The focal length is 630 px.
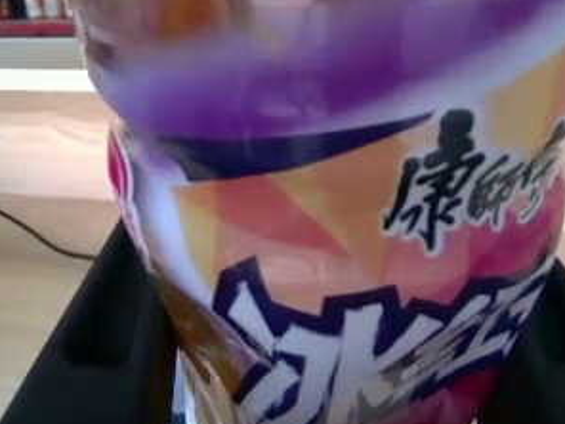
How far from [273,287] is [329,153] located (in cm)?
1.8

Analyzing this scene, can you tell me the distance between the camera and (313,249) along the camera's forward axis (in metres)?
0.068

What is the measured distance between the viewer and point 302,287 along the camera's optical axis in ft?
0.232

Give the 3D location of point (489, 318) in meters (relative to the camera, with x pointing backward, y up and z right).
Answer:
(-0.078, -0.013, 0.026)

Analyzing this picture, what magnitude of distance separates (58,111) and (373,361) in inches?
24.15

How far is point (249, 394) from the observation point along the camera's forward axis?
8.3 centimetres

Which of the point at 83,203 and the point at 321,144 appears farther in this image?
the point at 83,203

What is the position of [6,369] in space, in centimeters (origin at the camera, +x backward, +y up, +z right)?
(-38.7, -9.9, -17.4)

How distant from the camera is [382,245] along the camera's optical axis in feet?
0.222

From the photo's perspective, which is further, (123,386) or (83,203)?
(83,203)

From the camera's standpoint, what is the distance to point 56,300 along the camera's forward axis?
1.525ft

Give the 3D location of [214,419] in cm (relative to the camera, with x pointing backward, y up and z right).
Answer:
(-9.4, -3.1, -1.0)

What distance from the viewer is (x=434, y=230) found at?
68 mm

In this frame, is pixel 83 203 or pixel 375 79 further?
pixel 83 203

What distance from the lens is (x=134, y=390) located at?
0.076m

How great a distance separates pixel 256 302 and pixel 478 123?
1.25 inches

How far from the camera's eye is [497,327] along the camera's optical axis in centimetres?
8.1

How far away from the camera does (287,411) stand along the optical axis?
0.269ft
